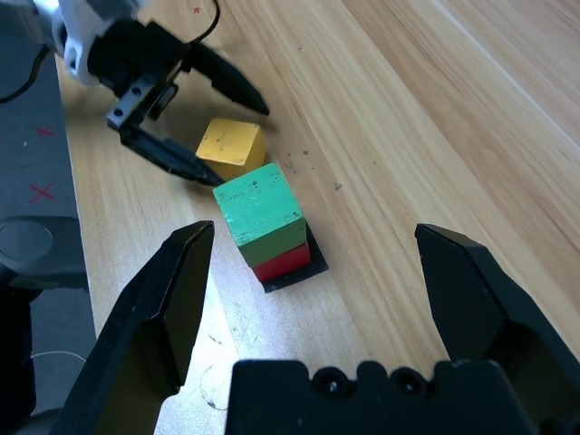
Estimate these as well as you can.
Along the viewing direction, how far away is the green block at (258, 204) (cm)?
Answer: That's 20.6 centimeters.
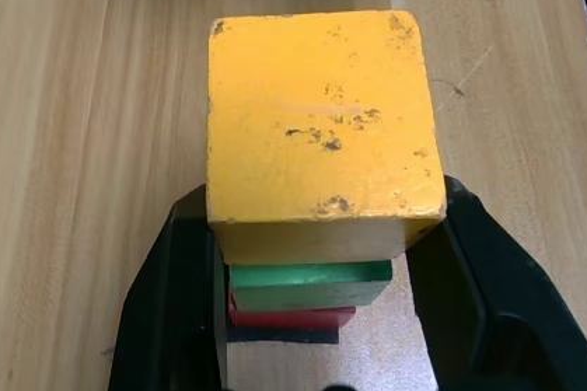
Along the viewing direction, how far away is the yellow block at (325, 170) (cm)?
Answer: That's 9.4 centimeters.
